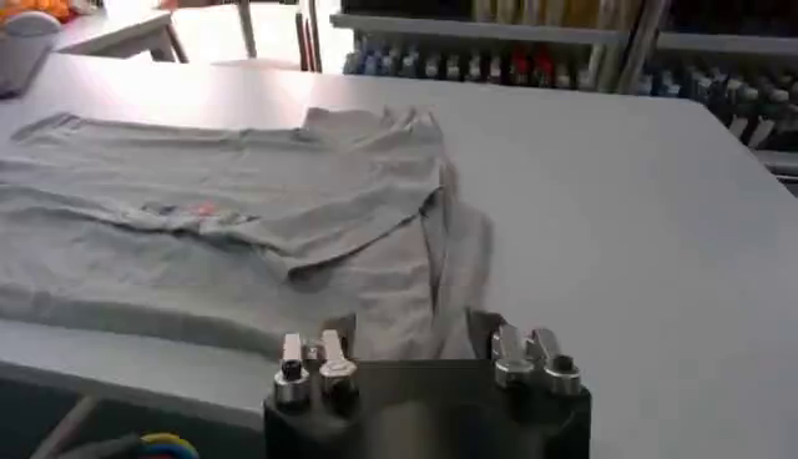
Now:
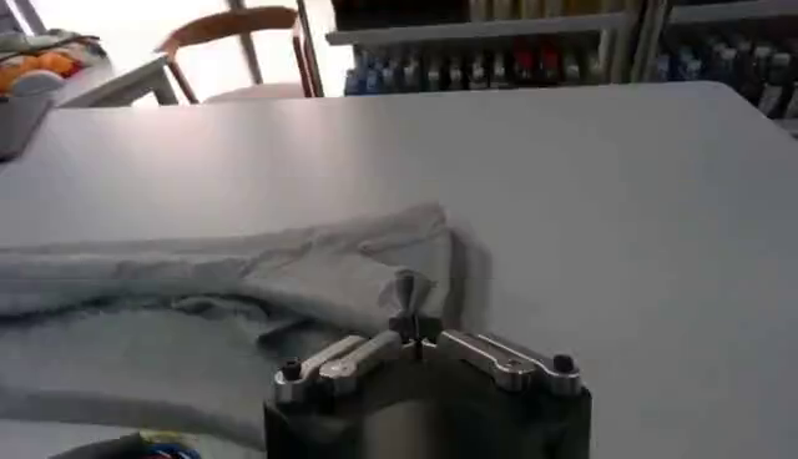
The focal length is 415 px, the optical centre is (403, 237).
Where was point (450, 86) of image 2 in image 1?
[448, 79]
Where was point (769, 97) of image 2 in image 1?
[737, 126]
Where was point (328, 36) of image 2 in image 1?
[333, 18]
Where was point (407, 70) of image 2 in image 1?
[406, 61]
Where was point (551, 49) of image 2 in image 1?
[546, 58]
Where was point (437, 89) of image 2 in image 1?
[435, 79]
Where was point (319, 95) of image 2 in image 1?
[318, 72]
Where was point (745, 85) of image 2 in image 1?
[717, 113]
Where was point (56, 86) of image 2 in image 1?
[54, 30]
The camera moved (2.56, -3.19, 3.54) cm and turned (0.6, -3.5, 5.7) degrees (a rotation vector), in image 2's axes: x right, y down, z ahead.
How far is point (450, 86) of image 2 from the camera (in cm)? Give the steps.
In image 1: (448, 79)
Lens distortion: small
Without the rotation = (448, 79) rotated by (-0.6, 3.5, -5.7) degrees = (458, 78)
Shift in x = 458 - 450 = 8 px, too small to triangulate
Depth by eye ~ 134.5 cm
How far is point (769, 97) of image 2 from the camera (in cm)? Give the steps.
In image 1: (737, 126)
Lens distortion: small
Without the rotation = (737, 126) rotated by (-0.6, 3.5, -5.7) degrees = (766, 89)
Shift in y = 89 - 97 = -8 px, too small to triangulate
Depth by eye ~ 119.8 cm
